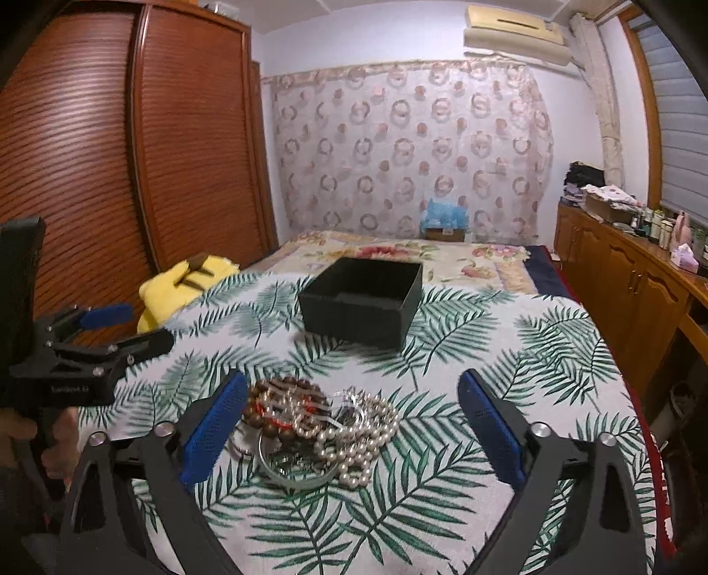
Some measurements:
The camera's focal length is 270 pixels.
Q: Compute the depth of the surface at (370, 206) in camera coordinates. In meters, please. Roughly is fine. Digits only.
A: 2.17
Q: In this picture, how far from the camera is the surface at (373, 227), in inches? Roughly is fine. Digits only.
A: 88
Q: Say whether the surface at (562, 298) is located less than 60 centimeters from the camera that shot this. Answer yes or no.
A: Yes.
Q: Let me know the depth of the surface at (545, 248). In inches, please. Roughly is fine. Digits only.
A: 49
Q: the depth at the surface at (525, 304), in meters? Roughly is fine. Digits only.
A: 0.35
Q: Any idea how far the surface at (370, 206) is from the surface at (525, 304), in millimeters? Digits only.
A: 1973
